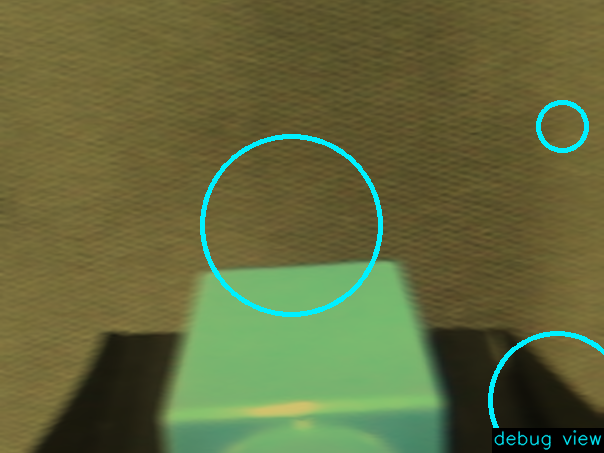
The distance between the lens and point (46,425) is 197mm.
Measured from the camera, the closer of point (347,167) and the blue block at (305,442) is the blue block at (305,442).
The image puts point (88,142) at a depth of 183mm.
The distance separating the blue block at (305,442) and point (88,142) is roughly 121mm.
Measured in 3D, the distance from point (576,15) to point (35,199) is 130mm.
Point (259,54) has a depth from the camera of 178mm.
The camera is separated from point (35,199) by 186mm.
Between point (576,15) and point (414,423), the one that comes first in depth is point (414,423).
